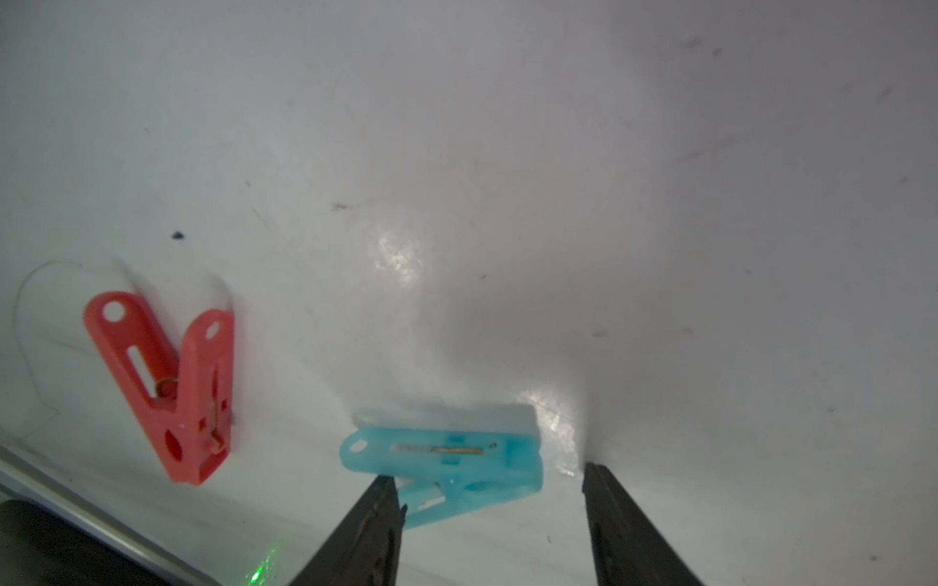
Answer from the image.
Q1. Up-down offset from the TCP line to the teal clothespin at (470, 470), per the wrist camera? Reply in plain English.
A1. In the tool frame, the up-or-down offset from the tool line to the teal clothespin at (470, 470) is 2 mm up.

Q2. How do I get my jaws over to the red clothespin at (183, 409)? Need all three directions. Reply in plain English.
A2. The TCP reaches the red clothespin at (183, 409) after a tool-frame translation of 78 mm to the left, 23 mm up and 2 mm forward.

